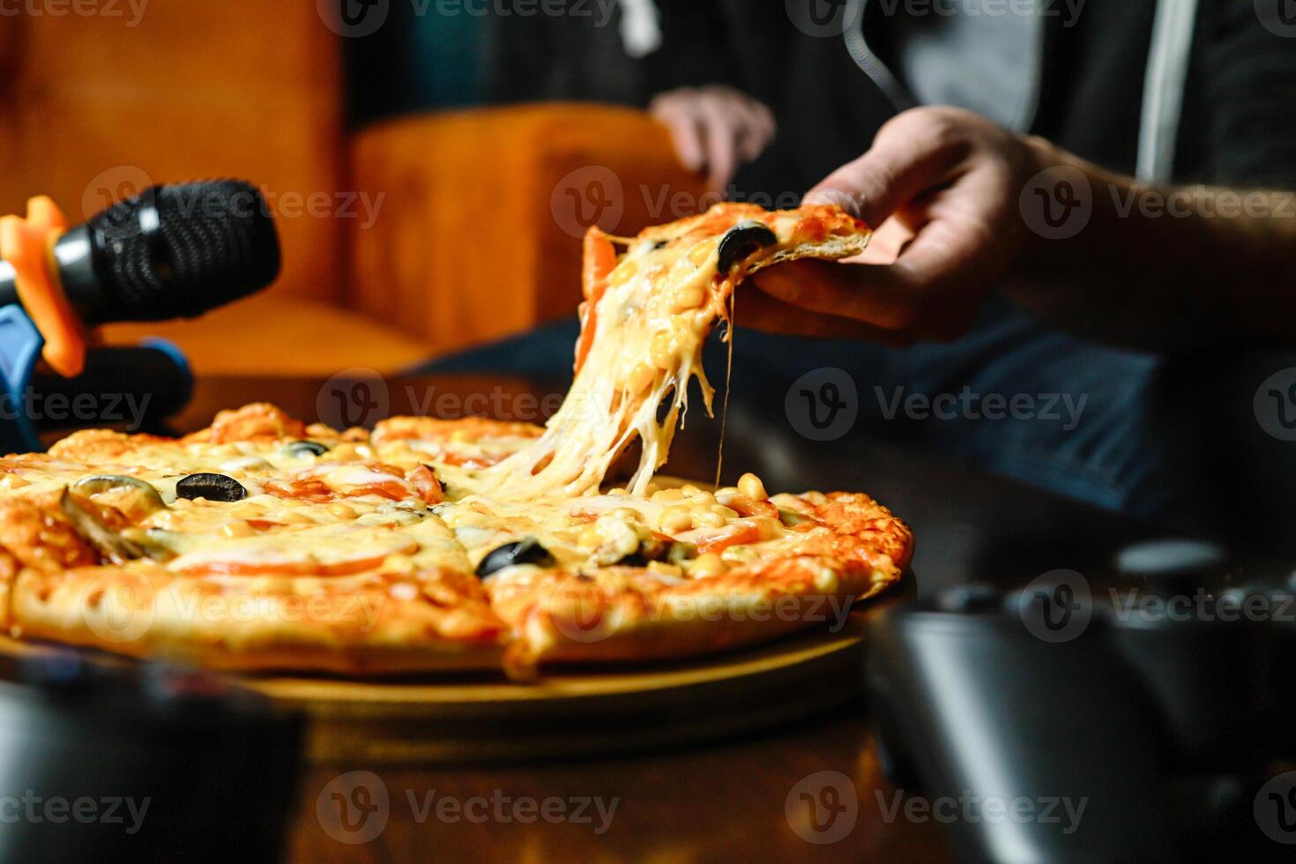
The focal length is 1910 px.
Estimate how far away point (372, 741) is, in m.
0.425
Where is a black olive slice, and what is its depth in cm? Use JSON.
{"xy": [121, 483], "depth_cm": 51.5}
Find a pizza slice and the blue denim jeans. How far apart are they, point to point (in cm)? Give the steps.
Pizza slice: pixel (659, 336), depth ≈ 59.2 cm
Blue denim jeans: pixel (956, 398), depth ≈ 97.3 cm
Difference in the image plane ≈ 15.4 cm
Depth difference = 97.3 - 59.2 = 38.1 cm
Total distance = sqrt(difference in the image plane^2 + depth difference^2) = sqrt(15.4^2 + 38.1^2) = 41.1 cm
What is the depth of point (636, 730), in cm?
43.7
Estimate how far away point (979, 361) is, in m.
0.981
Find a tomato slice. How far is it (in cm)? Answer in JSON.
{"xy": [592, 286], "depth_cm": 62.6}
